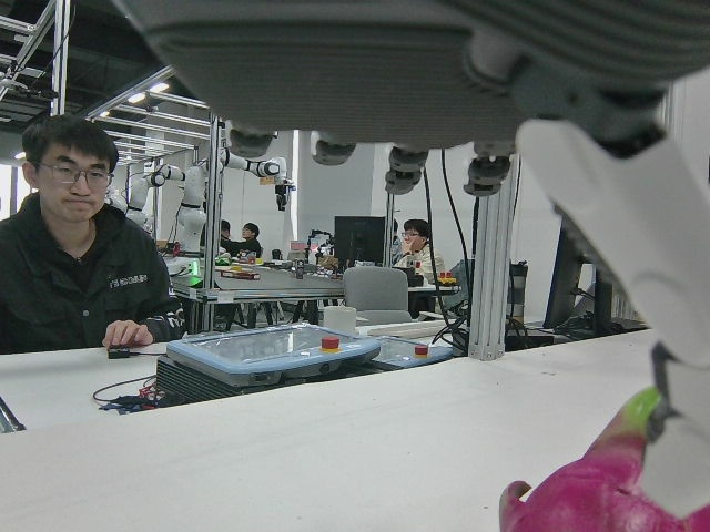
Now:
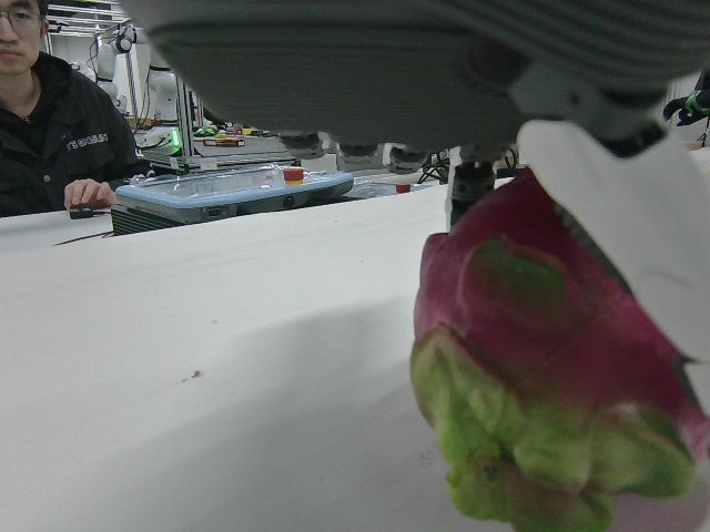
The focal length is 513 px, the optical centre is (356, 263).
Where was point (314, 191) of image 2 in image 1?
[348, 358]
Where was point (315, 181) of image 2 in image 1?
[349, 348]
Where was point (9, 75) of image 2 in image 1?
[72, 223]
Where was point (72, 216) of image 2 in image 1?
[110, 356]
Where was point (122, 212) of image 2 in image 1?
[169, 364]
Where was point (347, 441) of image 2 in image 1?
out of view
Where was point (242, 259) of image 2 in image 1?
[302, 443]
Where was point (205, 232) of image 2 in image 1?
[261, 405]
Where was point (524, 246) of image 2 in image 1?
out of view
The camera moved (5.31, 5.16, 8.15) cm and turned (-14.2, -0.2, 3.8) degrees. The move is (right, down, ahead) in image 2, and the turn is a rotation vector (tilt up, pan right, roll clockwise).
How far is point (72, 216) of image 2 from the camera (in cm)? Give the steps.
In image 1: (110, 356)
Lens distortion: small
Without the rotation = (110, 356) rotated by (14.2, 0.2, -3.8) degrees = (119, 244)
Shift in x = 119 - 72 = 47 px
Pixels from centre = 119 - 356 = -237 px
Depth = (focal length * move right - pixels from centre * move ahead) / shift = (513 * 5.31 - (-237) * 8.15) / 47 = (2724.03 - (-1931.55)) / 47 = 4655.58 / 47 = 99.1 cm
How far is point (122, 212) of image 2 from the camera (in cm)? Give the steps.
In image 1: (169, 364)
Lens distortion: small
Without the rotation = (169, 364) rotated by (14.2, 0.2, -3.8) degrees = (178, 247)
Shift in x = 178 - 122 = 56 px
Pixels from centre = 178 - 356 = -178 px
Depth = (focal length * move right - pixels from centre * move ahead) / shift = (513 * 5.31 - (-178) * 8.15) / 56 = (2724.03 - (-1450.7)) / 56 = 4174.73 / 56 = 74.5 cm
